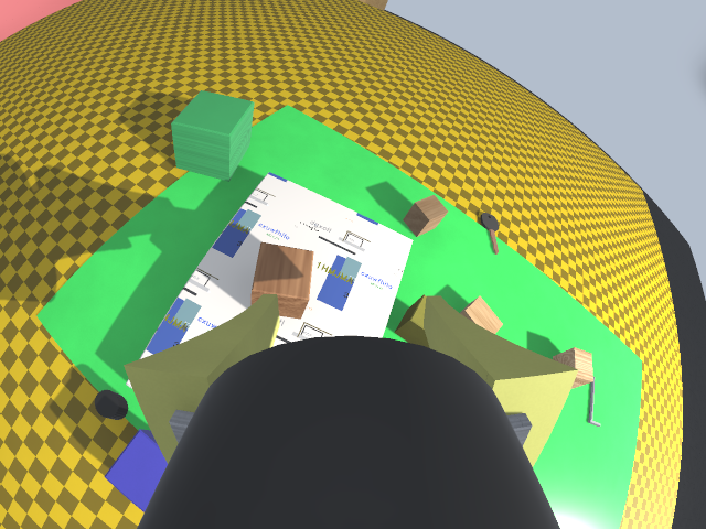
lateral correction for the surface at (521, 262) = right
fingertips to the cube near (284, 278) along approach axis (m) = 0.035
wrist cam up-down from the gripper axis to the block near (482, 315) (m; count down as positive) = 0.056
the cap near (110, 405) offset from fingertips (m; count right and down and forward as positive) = [-0.144, 0.058, -0.025]
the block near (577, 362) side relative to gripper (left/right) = right
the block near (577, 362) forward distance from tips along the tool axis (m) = 0.072
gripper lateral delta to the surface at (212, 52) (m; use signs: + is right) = -0.202
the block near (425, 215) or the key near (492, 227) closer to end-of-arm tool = block
